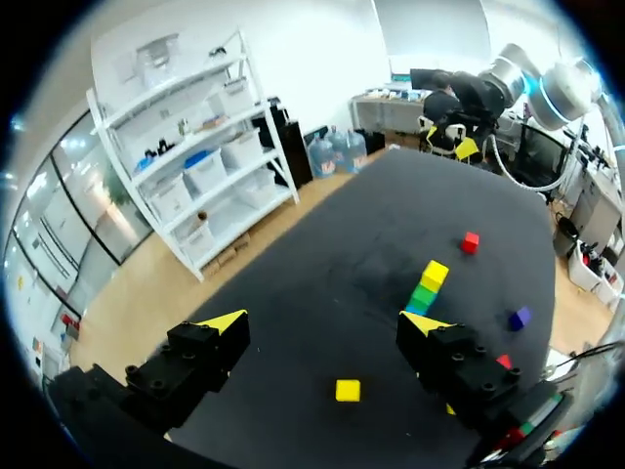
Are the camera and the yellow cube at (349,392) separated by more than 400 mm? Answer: Nope.
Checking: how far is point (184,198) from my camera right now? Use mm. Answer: 1135 mm.
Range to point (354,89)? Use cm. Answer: 231.8 cm.
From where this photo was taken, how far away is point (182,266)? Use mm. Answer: 1615 mm.
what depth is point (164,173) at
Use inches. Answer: 49.3 in.
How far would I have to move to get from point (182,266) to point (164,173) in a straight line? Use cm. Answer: 87.4 cm.
